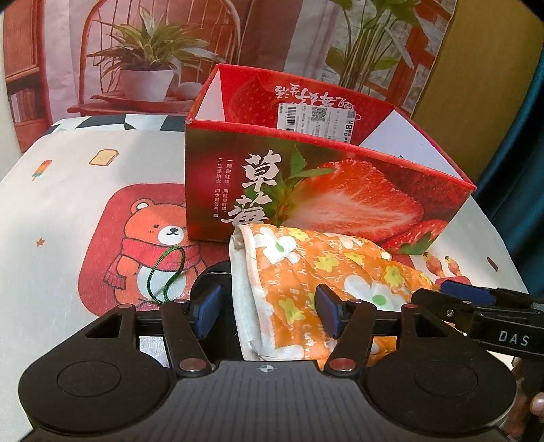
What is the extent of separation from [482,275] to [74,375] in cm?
49.4

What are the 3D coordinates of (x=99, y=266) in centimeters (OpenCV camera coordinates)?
(-16.3, 3.6, 20.6)

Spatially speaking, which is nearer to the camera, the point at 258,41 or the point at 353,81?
the point at 258,41

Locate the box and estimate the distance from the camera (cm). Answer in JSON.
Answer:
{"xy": [323, 190], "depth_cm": 21.2}

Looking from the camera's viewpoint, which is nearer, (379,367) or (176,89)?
(379,367)

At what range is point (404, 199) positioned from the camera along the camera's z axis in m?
0.225

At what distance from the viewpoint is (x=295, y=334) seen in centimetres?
13.2

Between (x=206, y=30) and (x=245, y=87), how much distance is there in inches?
10.31

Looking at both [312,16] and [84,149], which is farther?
[312,16]

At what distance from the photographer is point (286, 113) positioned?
37.3 centimetres

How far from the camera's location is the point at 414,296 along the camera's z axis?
0.167 m

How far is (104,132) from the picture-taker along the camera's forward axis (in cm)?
36.7

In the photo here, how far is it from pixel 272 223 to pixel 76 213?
0.761 feet

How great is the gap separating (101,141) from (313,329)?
16.65 inches

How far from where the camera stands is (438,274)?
11.46 inches

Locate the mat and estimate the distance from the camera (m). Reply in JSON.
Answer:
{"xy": [112, 238], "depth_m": 0.232}

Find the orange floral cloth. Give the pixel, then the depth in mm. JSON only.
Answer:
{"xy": [306, 272], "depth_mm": 169}

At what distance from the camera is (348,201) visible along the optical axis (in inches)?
8.79

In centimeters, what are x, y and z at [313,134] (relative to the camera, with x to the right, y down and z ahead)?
(7.6, -15.9, 40.0)

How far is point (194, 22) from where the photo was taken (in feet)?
1.322

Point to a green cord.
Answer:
[163, 275]
